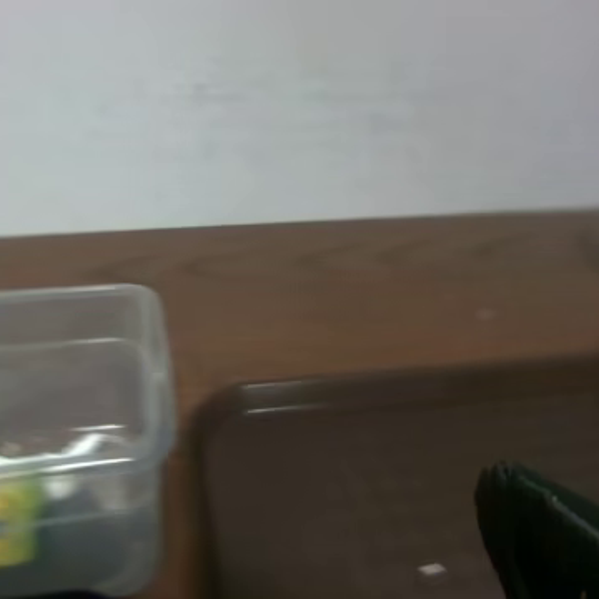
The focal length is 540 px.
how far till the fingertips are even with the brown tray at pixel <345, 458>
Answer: Roughly 17.3 cm
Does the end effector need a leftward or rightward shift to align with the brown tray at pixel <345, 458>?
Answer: Right
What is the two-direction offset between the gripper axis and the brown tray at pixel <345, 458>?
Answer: 7.1 cm right, 15.1 cm down
